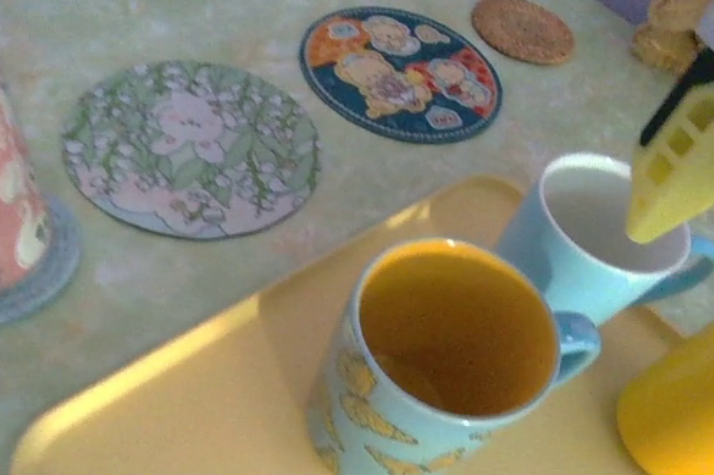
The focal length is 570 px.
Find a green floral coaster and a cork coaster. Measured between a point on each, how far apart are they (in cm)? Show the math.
Green floral coaster: at (193, 146), depth ≈ 40.3 cm
Cork coaster: at (524, 29), depth ≈ 56.1 cm
Gap in the image plane ≈ 34.0 cm
Depth gap = 56.1 − 40.3 = 15.8 cm
Straight-line distance = √(gap in the image plane² + depth gap²) = √(34.0² + 15.8²) = 37.5 cm
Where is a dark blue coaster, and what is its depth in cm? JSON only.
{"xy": [400, 74], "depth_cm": 48.9}
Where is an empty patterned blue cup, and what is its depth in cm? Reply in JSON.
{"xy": [451, 366], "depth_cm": 30.1}
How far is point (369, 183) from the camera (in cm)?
41.8
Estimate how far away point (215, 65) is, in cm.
45.3
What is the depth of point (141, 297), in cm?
33.5
